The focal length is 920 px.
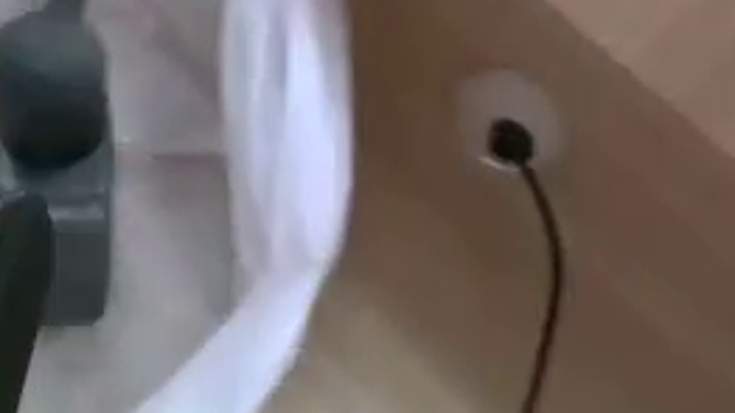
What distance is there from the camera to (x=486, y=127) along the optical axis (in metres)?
0.42

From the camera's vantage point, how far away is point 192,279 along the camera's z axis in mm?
374

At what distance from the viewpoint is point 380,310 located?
0.37 metres

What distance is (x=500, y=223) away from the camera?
0.40 metres

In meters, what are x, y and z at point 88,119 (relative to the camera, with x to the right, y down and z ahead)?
(-0.083, -0.026, 0.272)

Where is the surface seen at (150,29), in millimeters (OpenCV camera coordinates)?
(-97, -78, 410)

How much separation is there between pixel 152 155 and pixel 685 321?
0.25 metres

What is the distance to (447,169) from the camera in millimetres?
407

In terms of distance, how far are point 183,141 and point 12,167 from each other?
0.13m

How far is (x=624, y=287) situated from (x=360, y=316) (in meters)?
0.12

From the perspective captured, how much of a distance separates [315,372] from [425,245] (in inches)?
2.96

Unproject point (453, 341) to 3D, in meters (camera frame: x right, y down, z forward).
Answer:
(0.034, 0.054, 0.369)

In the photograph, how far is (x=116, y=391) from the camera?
0.34 m

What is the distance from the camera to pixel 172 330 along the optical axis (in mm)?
361

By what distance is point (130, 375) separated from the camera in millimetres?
346

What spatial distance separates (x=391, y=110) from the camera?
0.41 m
